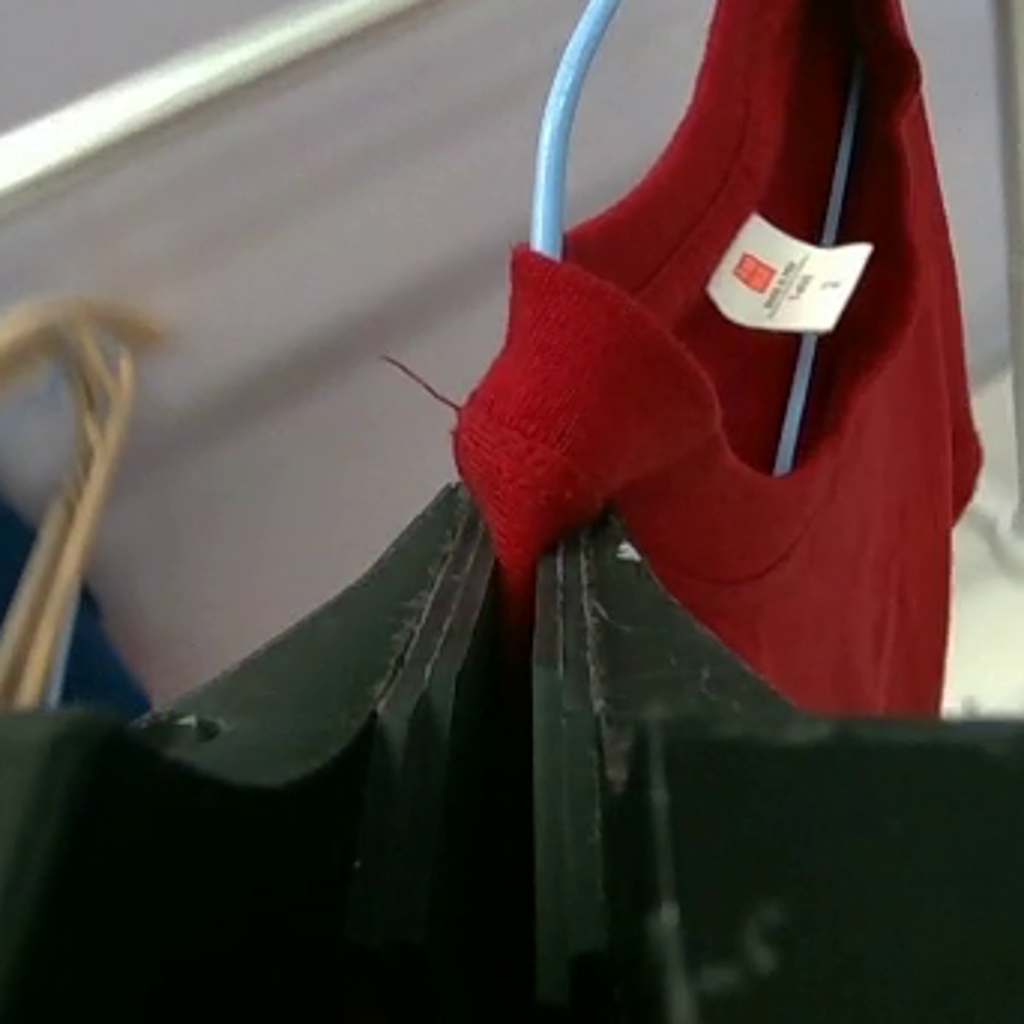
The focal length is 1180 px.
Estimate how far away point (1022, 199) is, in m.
0.601
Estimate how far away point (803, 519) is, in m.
0.190
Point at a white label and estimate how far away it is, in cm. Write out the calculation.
Position in the image: (773, 282)
Edges: (720, 263), (848, 295)
Span in the image = √((848 - 720)² + (295 - 263)²) = 132 px
True span ≈ 2.4 cm
Distance = focal length · true span / span in the image = 1180 · 2.4 / 132 = 21.5 cm
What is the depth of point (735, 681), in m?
0.085
